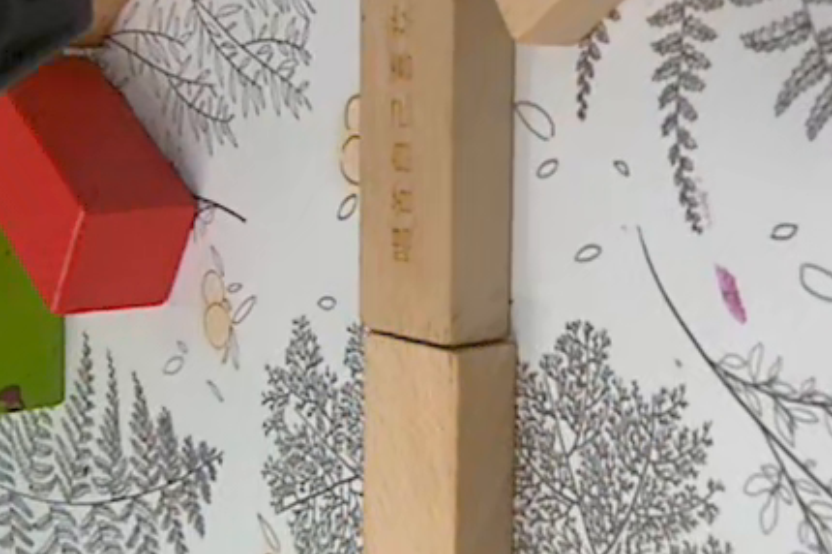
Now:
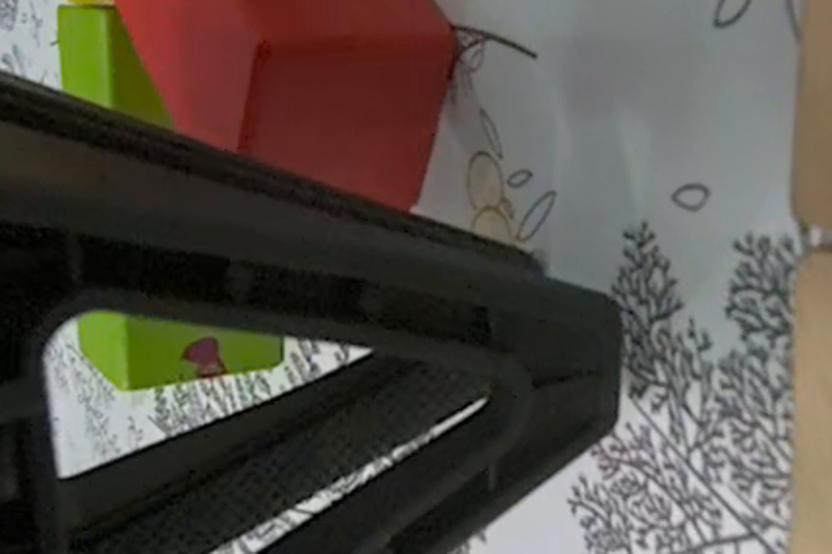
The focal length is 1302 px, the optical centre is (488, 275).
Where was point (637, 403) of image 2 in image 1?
[299, 409]
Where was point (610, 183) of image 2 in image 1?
[285, 293]
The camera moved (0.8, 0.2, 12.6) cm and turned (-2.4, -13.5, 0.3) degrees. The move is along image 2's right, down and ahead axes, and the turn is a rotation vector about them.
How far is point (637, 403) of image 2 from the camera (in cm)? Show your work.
In image 1: (299, 409)
Lens distortion: small, but non-square pixels can throw off triangulation
Depth by eye ≈ 14.6 cm
